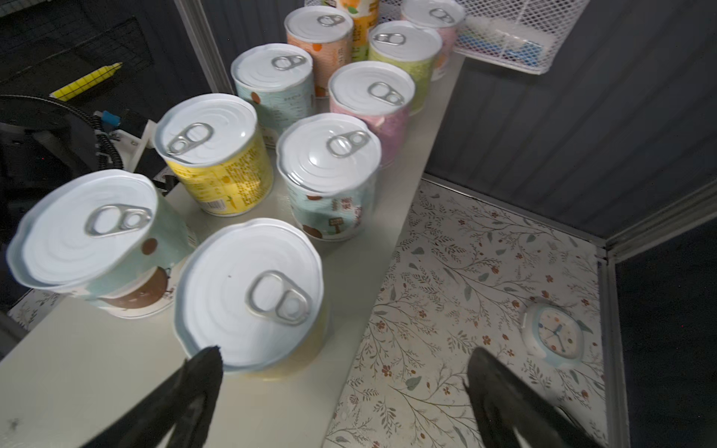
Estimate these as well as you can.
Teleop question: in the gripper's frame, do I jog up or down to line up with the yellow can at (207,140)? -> up
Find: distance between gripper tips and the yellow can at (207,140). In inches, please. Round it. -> 7
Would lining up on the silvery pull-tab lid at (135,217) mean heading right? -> no
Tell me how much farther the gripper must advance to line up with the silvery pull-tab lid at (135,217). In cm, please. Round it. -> 7
